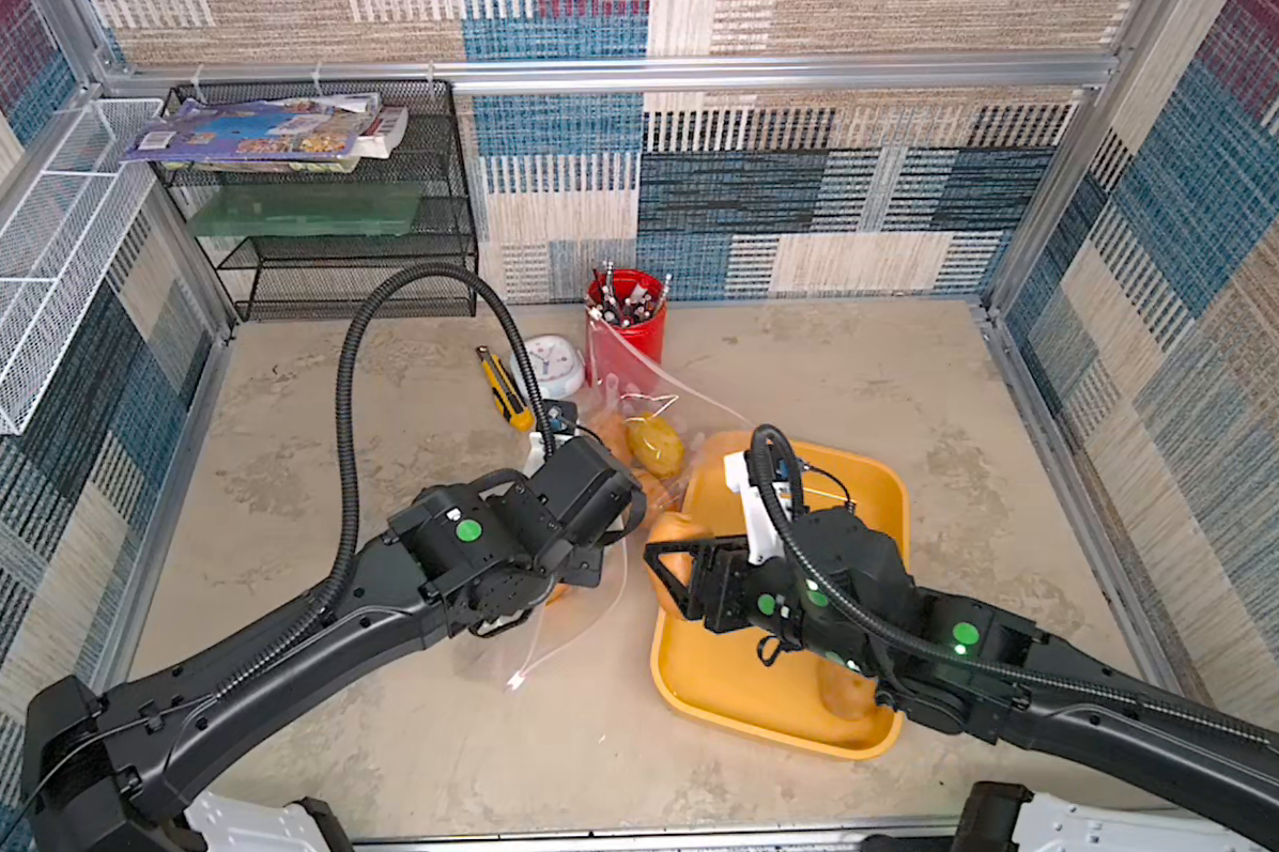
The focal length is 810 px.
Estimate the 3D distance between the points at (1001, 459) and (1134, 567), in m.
0.191
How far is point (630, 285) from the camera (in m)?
1.068
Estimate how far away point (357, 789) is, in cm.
81.6
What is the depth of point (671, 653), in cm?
88.5
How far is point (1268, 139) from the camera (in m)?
0.772
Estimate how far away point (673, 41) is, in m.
0.948
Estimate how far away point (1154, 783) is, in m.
0.468
